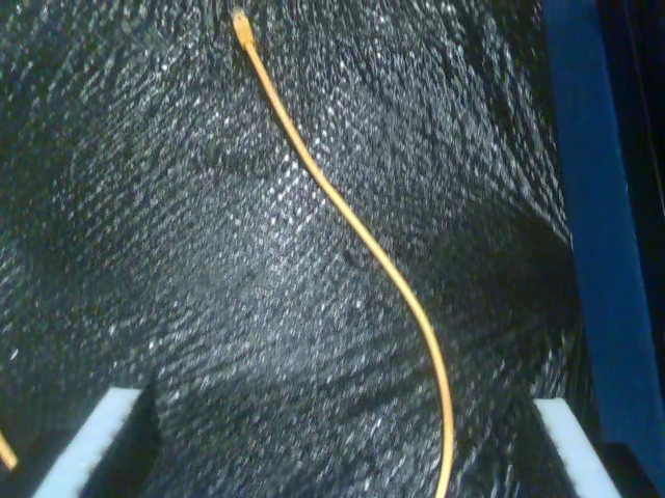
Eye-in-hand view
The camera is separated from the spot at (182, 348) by 440 mm.
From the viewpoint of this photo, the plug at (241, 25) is 510 mm away.
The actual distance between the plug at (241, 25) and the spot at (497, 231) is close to 261 mm.
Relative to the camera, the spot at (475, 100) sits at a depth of 517 mm.
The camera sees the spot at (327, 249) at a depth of 473 mm.
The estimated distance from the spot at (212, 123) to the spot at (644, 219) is 363 mm.
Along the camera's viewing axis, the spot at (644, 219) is 533 mm out.
